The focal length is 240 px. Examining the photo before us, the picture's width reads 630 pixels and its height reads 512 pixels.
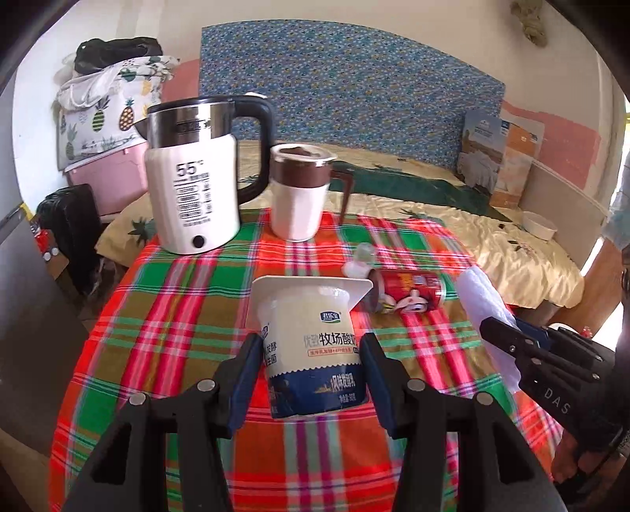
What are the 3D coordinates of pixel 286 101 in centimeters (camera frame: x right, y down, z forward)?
(-14.5, -99.3, 111.6)

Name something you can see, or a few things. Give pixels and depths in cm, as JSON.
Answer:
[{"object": "yogurt cup", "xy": [311, 338], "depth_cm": 10.3}]

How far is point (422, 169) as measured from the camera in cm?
123.9

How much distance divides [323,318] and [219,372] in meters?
0.051

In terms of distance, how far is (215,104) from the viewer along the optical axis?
233 millimetres

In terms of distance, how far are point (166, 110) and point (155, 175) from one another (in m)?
0.088

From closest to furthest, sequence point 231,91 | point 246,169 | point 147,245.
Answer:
point 147,245, point 246,169, point 231,91

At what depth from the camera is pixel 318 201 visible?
1.097ft

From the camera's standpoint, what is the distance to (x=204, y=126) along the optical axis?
0.242 meters

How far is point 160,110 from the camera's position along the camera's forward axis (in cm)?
20.0

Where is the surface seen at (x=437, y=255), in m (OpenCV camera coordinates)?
(0.219, -0.035, 0.384)

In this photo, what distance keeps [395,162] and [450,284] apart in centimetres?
116.2

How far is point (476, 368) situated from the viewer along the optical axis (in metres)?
0.215

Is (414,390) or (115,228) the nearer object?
(414,390)

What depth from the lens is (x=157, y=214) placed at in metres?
0.287

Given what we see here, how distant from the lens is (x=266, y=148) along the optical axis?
331 mm

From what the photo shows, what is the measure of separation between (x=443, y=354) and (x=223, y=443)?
235 mm

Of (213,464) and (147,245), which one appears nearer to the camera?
(213,464)
